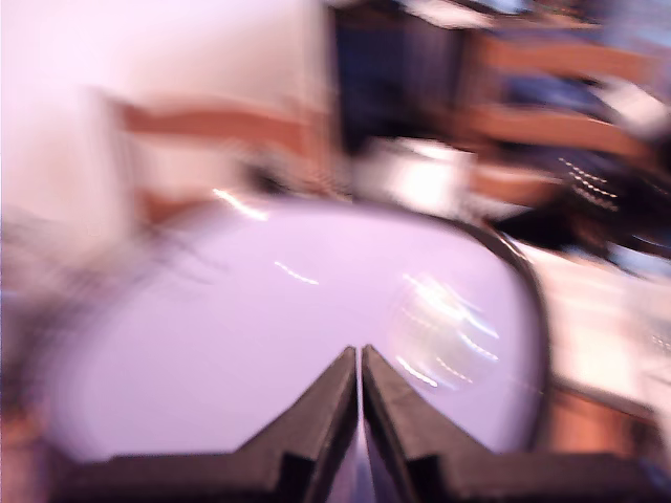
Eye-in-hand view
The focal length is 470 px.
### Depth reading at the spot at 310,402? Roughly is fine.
roughly 97mm

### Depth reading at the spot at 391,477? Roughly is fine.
roughly 87mm

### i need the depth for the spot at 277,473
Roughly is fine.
roughly 56mm

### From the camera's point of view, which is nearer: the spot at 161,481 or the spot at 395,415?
the spot at 161,481

